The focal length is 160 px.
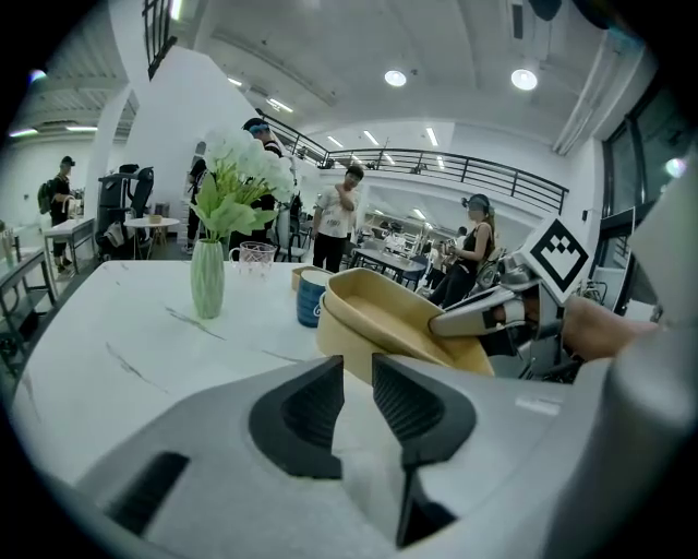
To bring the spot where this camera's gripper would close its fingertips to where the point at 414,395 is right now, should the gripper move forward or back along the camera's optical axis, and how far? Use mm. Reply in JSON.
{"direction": "back", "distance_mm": 41}

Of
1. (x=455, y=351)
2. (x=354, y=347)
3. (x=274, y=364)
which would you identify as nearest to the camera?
(x=354, y=347)

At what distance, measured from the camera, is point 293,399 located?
60mm

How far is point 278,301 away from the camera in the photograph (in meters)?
0.345

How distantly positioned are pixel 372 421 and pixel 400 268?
1.473 metres

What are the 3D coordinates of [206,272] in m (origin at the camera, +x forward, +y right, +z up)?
(0.193, -0.215, 0.005)

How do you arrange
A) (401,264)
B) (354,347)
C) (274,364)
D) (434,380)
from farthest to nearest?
(401,264) → (274,364) → (354,347) → (434,380)

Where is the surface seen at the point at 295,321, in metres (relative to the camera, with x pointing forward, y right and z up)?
(0.302, -0.114, -0.088)

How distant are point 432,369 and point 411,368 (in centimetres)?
1.1

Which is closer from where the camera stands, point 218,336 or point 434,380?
point 434,380

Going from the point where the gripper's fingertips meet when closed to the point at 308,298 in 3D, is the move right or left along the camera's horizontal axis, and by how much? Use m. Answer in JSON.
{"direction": "left", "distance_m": 0.087}

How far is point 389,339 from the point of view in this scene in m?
0.111

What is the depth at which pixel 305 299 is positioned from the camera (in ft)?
0.903

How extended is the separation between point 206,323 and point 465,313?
0.363m

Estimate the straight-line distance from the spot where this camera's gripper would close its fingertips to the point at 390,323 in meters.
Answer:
0.098

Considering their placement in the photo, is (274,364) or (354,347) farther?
(274,364)

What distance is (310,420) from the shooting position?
68 millimetres

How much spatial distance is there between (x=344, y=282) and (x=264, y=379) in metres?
0.127

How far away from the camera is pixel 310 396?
71 mm

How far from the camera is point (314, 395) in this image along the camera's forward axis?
0.075 metres

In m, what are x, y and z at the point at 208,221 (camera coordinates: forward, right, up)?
(0.170, -0.192, 0.073)

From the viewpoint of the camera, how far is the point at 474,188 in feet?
10.036

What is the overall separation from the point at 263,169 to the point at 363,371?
234 mm

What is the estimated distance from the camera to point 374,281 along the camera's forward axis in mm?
212

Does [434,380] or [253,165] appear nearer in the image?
[434,380]

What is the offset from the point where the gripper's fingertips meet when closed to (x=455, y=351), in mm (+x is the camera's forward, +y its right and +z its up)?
(58, 112, -36)

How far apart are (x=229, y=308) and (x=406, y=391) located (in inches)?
12.77
